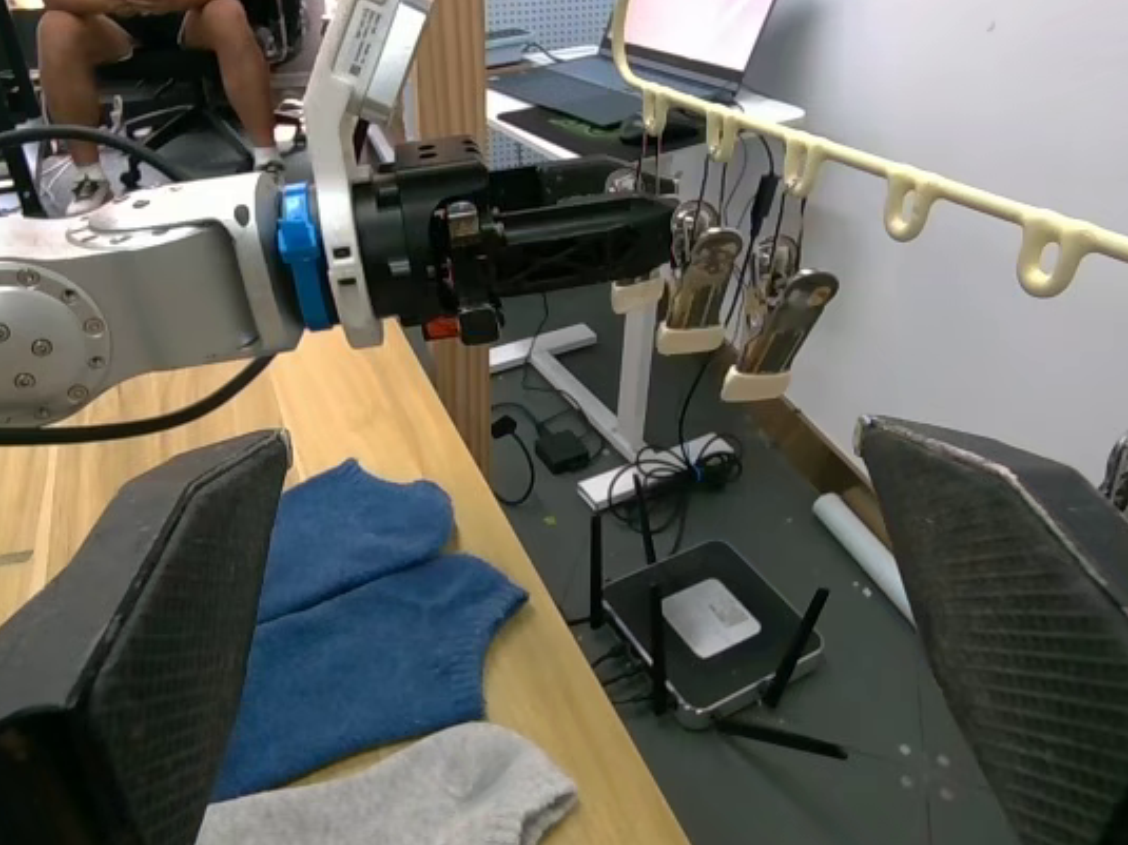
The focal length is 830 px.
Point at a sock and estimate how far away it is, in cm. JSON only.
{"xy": [471, 797], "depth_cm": 32.9}
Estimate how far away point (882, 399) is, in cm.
122.2
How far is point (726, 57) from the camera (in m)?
1.250
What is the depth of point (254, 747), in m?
0.346
